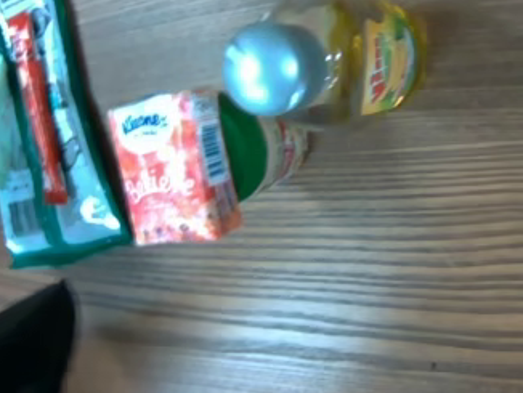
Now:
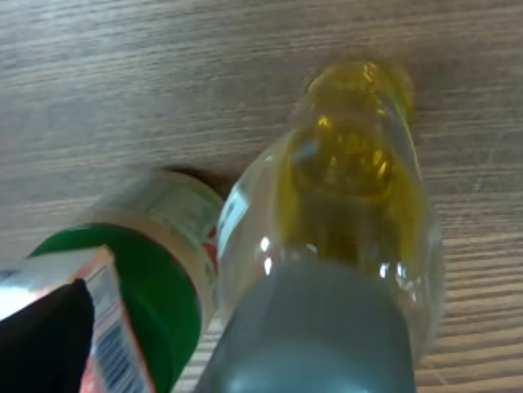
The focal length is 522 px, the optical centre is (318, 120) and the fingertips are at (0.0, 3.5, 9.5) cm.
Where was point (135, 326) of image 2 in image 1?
[225, 136]
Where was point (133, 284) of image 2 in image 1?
[227, 115]
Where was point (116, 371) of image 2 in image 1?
[211, 150]
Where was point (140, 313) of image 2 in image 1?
[228, 130]
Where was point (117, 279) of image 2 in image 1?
[218, 105]
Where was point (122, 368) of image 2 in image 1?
[215, 151]
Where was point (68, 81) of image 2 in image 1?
[209, 27]
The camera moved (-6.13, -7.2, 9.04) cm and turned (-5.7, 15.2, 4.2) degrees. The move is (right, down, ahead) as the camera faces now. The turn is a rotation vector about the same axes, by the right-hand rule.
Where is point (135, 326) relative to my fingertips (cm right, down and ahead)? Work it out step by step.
Match in image 1: (225, 136)
Lens distortion: small
Corrected for the turn = (225, 136) rotated by (5.7, -15.2, -4.2) degrees = (71, 96)
Disparity in y = 96 - 326 = -230 px
Pixels from centre = 96 - 120 = -24 px
Depth = (focal length * move down - pixels from centre * move ahead) / disparity = (522 * (-7.2) - (-24) * 9.04) / (-230) = (-3758.4 - (-216.96)) / (-230) = -3541.44 / (-230) = 15.4 cm
Right of the camera = (x - centre x) * depth / focal length = (135 - 318) * 15.4 / 522 = -5.4 cm
Down from the camera = (y - centre y) * depth / focal length = (326 - 120) * 15.4 / 522 = 6.1 cm
From the fingertips = (right, down, depth) - fingertips = (-5.4, 6.1, 15.4) - (0.0, 3.5, 9.5) = (-5.4, 2.6, 5.9) cm
Would the fingertips close on that exact spot? no
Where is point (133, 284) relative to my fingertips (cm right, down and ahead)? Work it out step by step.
Match in image 1: (227, 115)
Lens distortion: small
Corrected for the turn = (227, 115) rotated by (5.7, -15.2, -4.2) degrees = (70, 73)
Disparity in y = 73 - 284 = -211 px
Pixels from centre = 73 - 120 = -47 px
Depth = (focal length * move down - pixels from centre * move ahead) / disparity = (522 * (-7.2) - (-47) * 9.04) / (-211) = (-3758.4 - (-424.88)) / (-211) = -3333.52 / (-211) = 15.8 cm
Right of the camera = (x - centre x) * depth / focal length = (133 - 318) * 15.8 / 522 = -5.6 cm
Down from the camera = (y - centre y) * depth / focal length = (284 - 120) * 15.8 / 522 = 5.0 cm
From the fingertips = (right, down, depth) - fingertips = (-5.6, 5.0, 15.8) - (0.0, 3.5, 9.5) = (-5.6, 1.5, 6.3) cm
Would the fingertips close on that exact spot? no
